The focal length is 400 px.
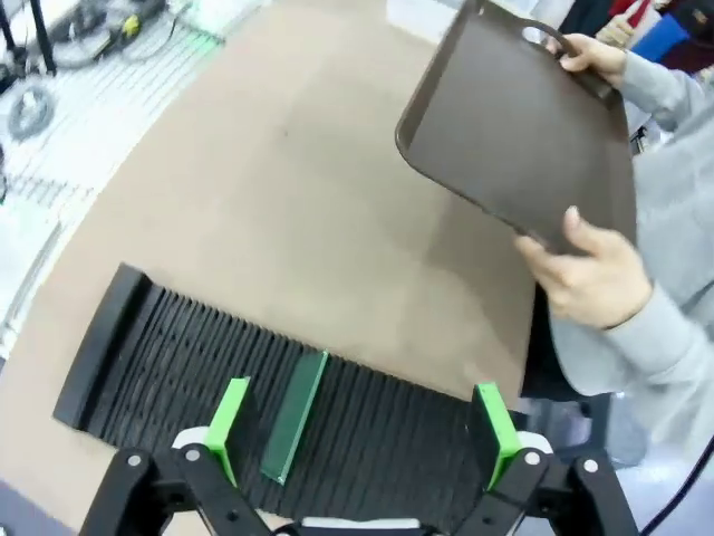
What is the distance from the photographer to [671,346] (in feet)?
0.99

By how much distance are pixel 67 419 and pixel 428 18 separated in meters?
0.84

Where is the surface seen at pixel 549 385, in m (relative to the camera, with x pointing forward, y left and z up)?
(0.605, -0.325, -0.182)

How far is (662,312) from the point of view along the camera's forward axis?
297mm

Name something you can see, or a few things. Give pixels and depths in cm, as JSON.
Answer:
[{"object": "black rack", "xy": [169, 357], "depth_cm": 36.5}, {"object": "empty dark brown tray", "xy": [519, 134], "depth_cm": 39.2}]

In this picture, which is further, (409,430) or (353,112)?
(353,112)

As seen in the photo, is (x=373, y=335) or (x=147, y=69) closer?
(x=373, y=335)

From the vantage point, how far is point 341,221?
49.8 cm

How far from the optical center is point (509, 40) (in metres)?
0.47

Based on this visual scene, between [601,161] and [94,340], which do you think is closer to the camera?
[94,340]

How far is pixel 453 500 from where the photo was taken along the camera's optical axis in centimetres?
37.9

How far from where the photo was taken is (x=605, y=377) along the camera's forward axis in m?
0.47

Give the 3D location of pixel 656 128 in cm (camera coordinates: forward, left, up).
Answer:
(169.4, -169.5, 84.1)

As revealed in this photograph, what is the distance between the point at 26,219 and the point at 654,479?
102.32 inches

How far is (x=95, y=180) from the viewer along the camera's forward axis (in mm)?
568

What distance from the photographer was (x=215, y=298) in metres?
0.42

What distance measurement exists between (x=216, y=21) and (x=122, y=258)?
2.300 ft

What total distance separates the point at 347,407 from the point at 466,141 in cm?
29.0
